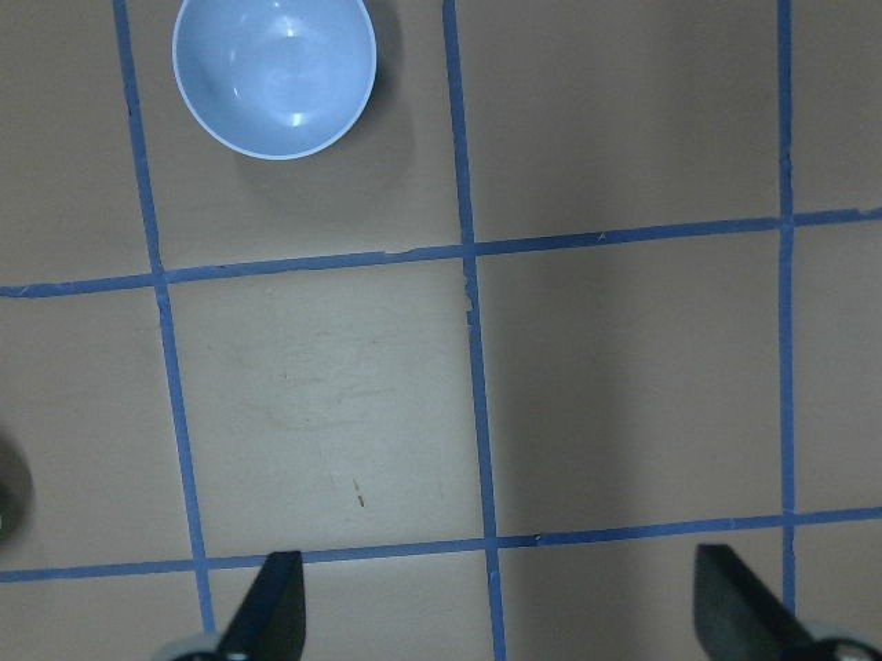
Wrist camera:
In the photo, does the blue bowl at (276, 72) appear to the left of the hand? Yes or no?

yes

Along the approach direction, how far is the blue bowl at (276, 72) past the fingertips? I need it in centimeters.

Roughly 33.0 cm.

